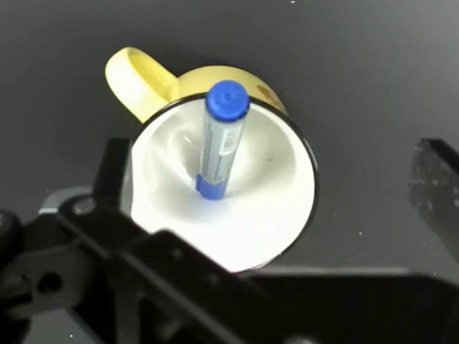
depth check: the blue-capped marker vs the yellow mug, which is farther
The yellow mug.
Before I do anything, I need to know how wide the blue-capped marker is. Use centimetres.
1.6 cm.
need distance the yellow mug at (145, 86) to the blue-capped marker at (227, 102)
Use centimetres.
5.5 cm.
